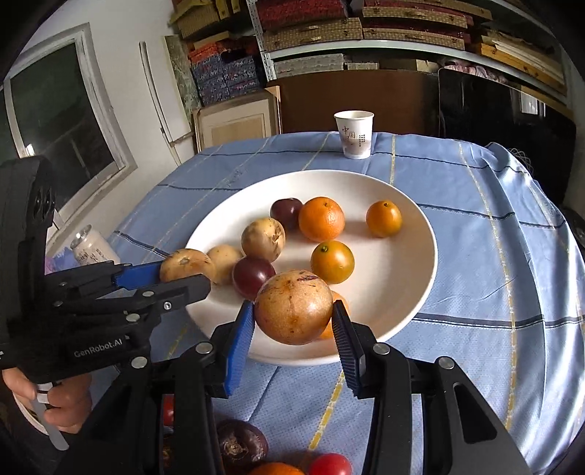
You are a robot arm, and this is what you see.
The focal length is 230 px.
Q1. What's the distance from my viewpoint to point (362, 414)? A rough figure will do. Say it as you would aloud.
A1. Five inches

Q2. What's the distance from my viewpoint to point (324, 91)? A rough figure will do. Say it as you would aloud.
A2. Thirty-nine inches

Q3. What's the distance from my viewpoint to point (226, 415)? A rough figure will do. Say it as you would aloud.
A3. Five inches

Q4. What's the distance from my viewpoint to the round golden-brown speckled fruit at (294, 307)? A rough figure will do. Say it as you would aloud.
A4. Four inches

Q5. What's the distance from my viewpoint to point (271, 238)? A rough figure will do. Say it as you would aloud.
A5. Eight inches

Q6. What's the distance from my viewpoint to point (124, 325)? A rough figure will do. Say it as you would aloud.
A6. Three inches

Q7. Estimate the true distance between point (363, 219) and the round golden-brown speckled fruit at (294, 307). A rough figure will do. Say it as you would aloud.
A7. Seven inches

